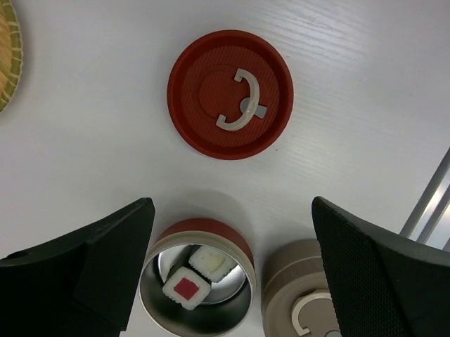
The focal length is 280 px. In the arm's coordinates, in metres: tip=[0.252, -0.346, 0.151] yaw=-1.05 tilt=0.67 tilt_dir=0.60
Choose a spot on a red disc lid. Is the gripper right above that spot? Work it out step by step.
Red disc lid: at (230, 88)
Spot straight below the gripper: (240, 161)
Error right in the image ≈ -0.008 m
Error up in the image ≈ 0.069 m
Image right, in the arm's axes = (cos(yaw), sin(yaw)) = (cos(-1.05), sin(-1.05)) = (0.498, -0.867)
Image up, in the arm's axes = (-sin(yaw), cos(yaw)) = (0.867, 0.498)
Move = error right * image right + error up * image up = -0.008 * (0.498, -0.867) + 0.069 * (0.867, 0.498) = (0.056, 0.041) m
Target = tip + move = (0.252, -0.346) + (0.056, 0.041) = (0.308, -0.305) m
Distance to move = sqrt(0.056^2 + 0.041^2) = 0.069 m
Lined up (within 0.02 m)? 0.069 >= 0.02, so no
